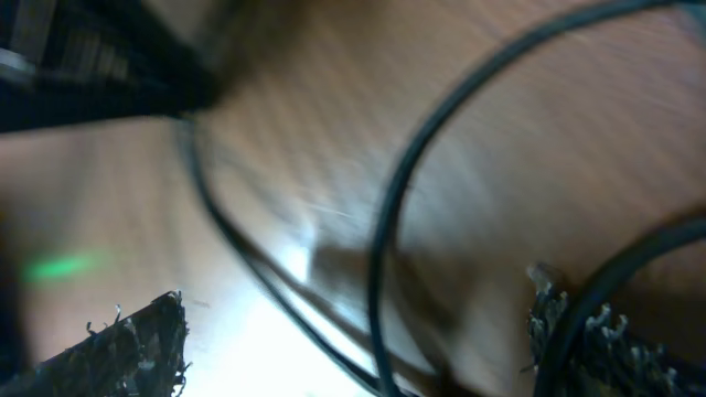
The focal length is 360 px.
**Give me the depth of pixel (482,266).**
10.3 cm

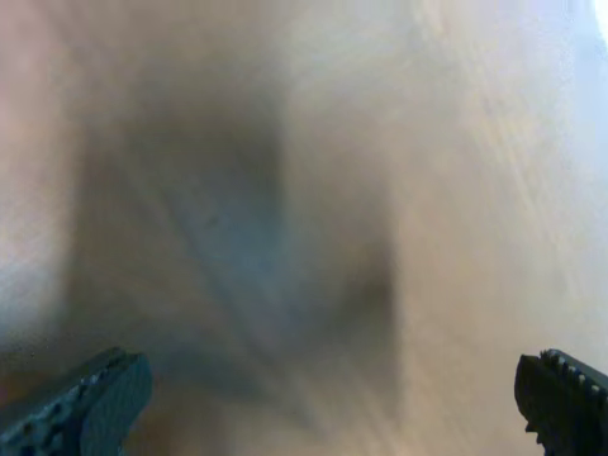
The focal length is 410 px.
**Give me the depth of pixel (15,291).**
10.5 cm

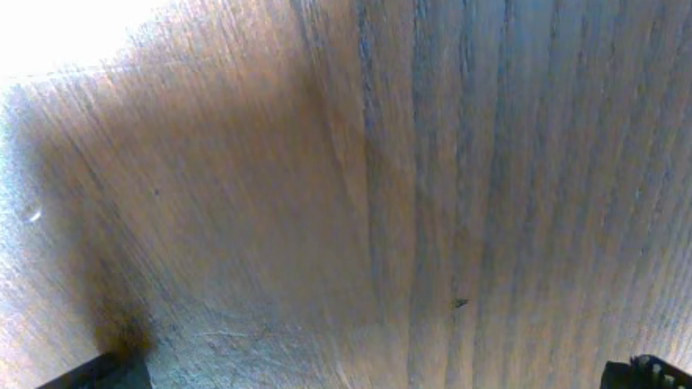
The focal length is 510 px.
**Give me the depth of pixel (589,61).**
8.1 cm

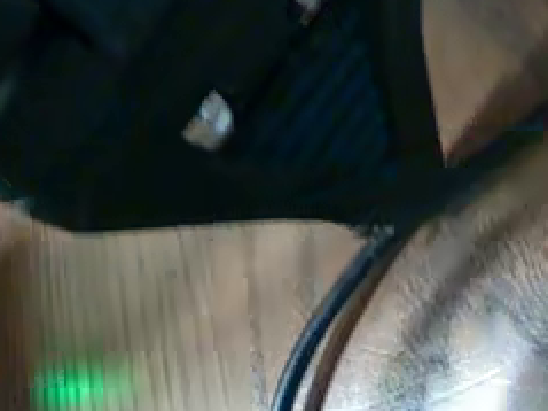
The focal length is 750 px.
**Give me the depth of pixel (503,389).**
13.0 cm

